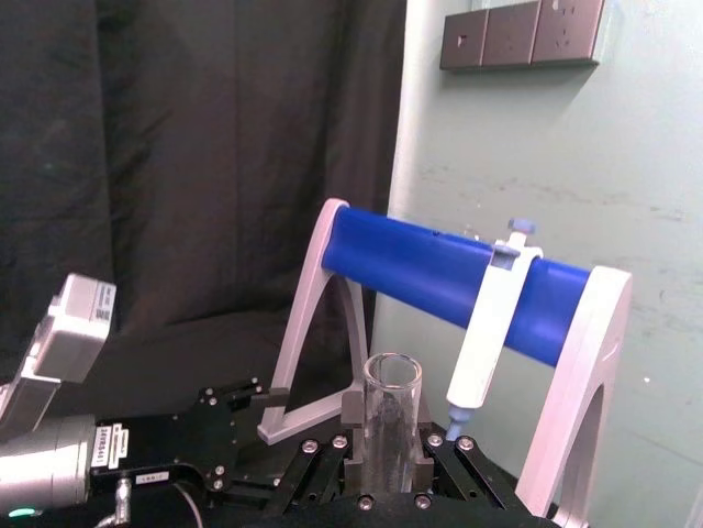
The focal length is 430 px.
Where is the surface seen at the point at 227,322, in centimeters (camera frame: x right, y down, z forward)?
(-22.1, 10.4, 77.9)

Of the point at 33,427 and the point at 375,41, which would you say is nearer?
the point at 33,427

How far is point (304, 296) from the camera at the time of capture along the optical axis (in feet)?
1.554

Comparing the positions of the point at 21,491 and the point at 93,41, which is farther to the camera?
the point at 93,41

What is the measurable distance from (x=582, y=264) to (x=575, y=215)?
0.078 m

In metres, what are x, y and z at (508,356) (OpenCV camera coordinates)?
(0.291, 0.170, 0.797)

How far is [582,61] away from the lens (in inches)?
24.06

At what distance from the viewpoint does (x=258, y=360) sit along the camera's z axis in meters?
0.678

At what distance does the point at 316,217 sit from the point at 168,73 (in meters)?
0.343

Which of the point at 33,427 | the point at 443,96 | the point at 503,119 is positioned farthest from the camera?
the point at 443,96

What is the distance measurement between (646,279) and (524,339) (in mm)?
424

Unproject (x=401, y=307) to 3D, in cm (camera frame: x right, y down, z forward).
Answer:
(11.4, 9.6, 97.5)

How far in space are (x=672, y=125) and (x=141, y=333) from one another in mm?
836

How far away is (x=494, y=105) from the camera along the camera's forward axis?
2.433 feet

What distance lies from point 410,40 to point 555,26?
0.283 m

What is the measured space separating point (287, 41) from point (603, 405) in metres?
0.661

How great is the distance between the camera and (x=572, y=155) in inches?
26.01

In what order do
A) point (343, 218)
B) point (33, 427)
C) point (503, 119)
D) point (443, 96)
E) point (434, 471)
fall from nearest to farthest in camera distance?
point (434, 471) → point (33, 427) → point (343, 218) → point (503, 119) → point (443, 96)

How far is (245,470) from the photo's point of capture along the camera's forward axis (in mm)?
451

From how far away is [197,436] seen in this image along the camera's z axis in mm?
323

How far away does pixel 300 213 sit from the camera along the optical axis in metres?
0.809

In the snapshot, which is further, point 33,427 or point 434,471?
point 33,427

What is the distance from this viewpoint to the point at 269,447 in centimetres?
49.1
